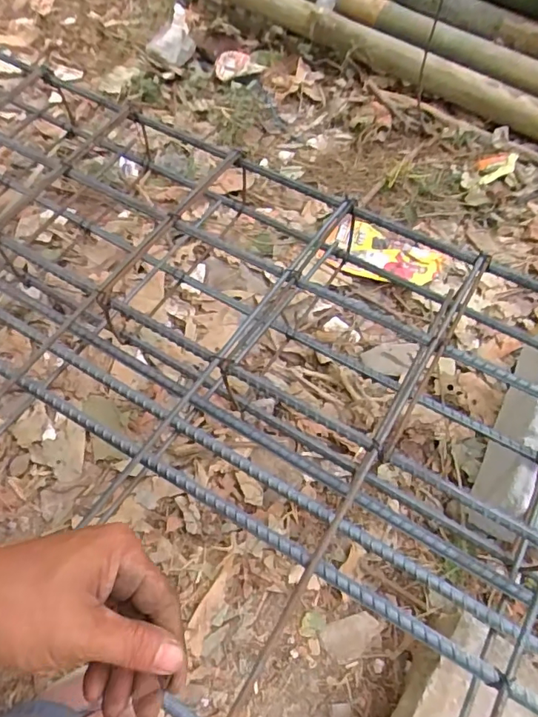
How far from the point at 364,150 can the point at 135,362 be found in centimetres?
61.2

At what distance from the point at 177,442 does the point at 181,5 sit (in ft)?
3.296

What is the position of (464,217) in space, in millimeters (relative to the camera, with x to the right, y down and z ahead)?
(321, -232, 831)

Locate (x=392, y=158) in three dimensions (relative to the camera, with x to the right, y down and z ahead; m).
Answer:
(0.213, -0.346, 0.874)

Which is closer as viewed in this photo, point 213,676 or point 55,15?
point 213,676

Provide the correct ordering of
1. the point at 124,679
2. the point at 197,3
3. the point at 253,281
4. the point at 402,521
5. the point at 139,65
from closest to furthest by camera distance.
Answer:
the point at 124,679, the point at 402,521, the point at 253,281, the point at 139,65, the point at 197,3

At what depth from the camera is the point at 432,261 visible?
0.762 metres

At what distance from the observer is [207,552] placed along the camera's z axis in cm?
53.4

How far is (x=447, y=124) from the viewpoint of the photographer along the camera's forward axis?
911mm

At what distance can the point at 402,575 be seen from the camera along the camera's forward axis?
53.8 cm

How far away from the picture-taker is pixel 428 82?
913 millimetres

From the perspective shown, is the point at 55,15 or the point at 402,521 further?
the point at 55,15

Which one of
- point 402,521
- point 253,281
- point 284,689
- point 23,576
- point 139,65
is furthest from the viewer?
point 139,65

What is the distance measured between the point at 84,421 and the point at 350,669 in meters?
0.341

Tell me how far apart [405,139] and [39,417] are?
750 millimetres

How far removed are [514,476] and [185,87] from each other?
0.872 metres

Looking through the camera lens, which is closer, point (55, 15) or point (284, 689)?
point (284, 689)

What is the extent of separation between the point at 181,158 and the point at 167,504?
0.568 m

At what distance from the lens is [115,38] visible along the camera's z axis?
1.025m

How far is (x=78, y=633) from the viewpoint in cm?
25.1

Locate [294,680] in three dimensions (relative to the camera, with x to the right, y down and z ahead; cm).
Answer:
(2.4, 30.4, 47.8)

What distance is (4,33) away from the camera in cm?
99.9

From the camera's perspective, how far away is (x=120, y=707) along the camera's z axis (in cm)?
28.1
